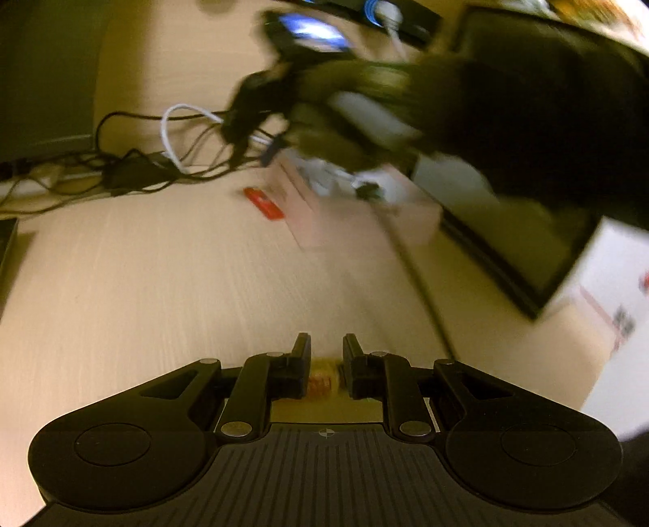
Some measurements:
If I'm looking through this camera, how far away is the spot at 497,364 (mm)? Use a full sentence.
Looking through the camera, the spot at 497,364 is about 284 millimetres away.
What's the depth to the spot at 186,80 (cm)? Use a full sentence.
Looking through the camera, the spot at 186,80 is about 36.6 centimetres away.
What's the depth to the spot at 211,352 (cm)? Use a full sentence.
The depth of the spot at 211,352 is 21.5 centimetres.
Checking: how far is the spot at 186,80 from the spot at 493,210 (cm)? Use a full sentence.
The actual distance between the spot at 186,80 and the spot at 493,210 is close to 51.1 centimetres.
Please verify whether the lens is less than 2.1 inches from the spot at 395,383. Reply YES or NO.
NO
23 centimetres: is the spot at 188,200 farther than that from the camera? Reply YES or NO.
YES
